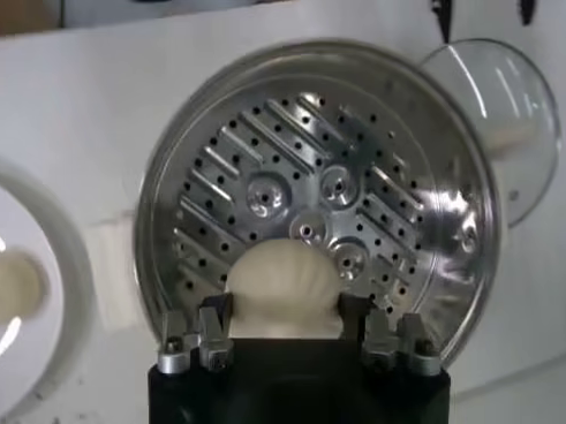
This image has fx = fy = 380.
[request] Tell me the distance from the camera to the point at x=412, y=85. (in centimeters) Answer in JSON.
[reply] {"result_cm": 31.4}
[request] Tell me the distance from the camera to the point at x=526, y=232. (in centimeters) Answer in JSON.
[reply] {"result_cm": 59.9}
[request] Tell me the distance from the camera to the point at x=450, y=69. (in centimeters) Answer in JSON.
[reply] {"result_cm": 55.1}
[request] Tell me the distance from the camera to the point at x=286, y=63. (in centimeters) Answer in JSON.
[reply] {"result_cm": 29.9}
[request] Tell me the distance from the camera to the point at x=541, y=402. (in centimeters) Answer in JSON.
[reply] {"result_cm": 55.1}
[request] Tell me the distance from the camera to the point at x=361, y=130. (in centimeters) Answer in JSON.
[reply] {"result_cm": 36.7}
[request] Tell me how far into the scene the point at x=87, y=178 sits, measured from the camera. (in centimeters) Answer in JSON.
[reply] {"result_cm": 44.0}
